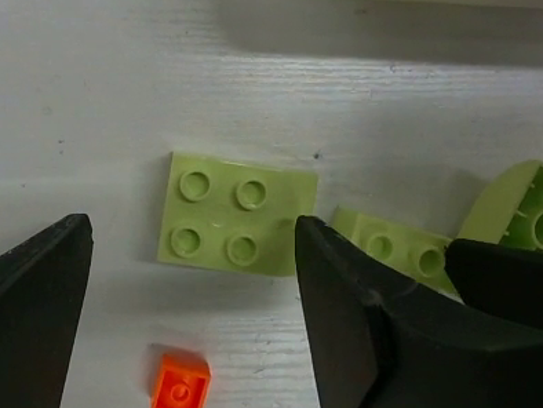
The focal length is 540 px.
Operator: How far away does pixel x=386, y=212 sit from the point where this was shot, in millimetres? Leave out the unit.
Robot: 182
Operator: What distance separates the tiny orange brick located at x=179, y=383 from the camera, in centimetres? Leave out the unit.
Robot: 16.8
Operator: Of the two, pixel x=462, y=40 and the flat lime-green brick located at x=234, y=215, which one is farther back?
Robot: pixel x=462, y=40
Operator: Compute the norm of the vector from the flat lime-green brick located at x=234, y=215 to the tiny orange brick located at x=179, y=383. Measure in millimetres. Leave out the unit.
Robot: 57
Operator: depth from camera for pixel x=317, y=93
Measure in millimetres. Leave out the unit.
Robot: 173
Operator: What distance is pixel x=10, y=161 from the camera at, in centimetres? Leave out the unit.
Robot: 15.8
